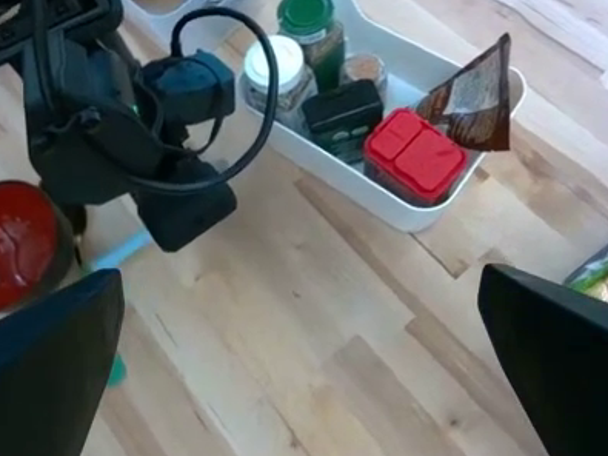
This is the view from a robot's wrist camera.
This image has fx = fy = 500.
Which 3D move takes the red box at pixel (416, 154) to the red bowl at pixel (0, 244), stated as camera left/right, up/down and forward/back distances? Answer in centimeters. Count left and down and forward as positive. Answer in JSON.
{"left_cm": 34.0, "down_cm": 6.9, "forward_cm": 8.8}
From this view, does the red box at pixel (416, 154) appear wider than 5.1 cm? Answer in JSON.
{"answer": true}
